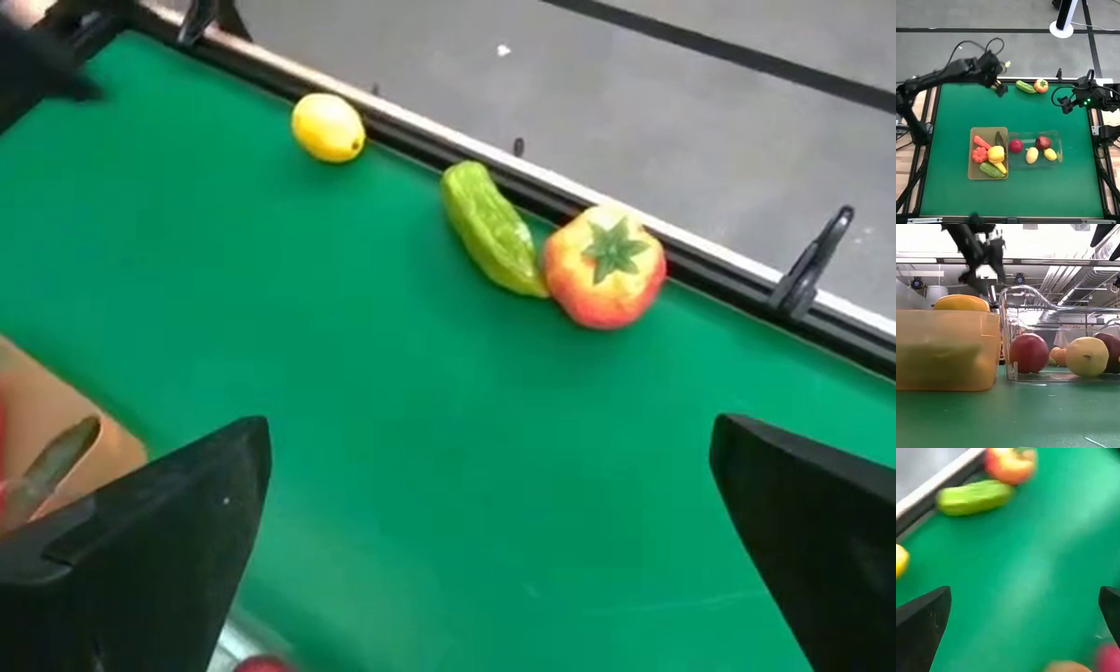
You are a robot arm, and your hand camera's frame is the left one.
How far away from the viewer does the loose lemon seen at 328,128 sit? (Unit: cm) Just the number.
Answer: 49.6
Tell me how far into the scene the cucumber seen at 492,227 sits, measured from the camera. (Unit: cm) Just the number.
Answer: 43.6
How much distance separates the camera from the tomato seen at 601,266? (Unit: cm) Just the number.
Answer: 39.0
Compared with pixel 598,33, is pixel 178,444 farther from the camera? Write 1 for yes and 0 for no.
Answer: 0
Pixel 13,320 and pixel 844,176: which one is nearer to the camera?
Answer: pixel 13,320
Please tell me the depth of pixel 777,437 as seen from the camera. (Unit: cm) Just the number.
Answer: 9.3
